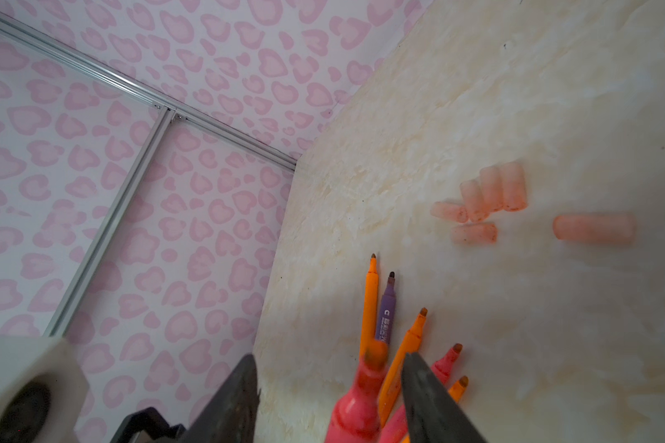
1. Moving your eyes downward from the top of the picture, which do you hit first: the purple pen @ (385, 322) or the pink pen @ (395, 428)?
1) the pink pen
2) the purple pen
2
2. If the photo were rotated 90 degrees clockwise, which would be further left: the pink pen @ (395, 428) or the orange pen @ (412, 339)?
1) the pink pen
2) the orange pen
1
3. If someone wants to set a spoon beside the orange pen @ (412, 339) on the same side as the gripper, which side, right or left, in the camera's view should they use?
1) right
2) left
2
